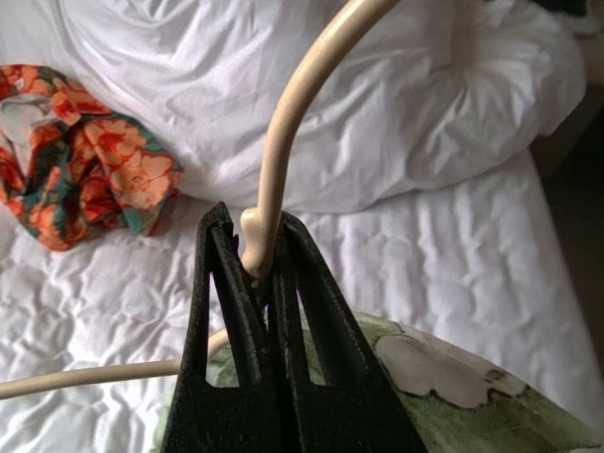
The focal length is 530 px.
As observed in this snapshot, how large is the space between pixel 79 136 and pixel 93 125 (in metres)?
0.032

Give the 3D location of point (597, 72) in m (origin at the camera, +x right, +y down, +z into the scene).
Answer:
(0.672, -0.355, 1.356)

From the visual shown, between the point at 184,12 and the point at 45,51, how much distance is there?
297 mm

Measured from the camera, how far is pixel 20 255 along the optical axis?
0.733m

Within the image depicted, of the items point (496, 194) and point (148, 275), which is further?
point (496, 194)

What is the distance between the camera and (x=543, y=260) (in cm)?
85.5

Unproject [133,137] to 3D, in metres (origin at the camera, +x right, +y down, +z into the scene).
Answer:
(-0.257, -0.136, 0.776)

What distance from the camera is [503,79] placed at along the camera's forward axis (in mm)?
923

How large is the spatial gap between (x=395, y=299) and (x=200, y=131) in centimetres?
36.9

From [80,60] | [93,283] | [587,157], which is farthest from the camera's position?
[587,157]

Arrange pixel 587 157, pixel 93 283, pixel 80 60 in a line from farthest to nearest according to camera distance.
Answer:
1. pixel 587 157
2. pixel 80 60
3. pixel 93 283

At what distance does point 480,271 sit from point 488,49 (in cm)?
40.6

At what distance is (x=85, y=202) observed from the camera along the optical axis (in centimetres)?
72.6

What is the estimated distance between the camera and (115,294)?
71.8 cm

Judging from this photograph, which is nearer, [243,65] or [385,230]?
[243,65]

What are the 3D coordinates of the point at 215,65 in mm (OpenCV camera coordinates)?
(-124, -228, 742)

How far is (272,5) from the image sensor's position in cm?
72.3

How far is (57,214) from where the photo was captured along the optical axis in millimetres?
716

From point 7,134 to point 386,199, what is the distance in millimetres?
634

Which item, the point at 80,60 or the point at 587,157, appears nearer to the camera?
the point at 80,60

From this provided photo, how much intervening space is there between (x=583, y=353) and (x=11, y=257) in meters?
0.820

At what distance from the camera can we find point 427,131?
835mm

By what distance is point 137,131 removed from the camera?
78.6 centimetres
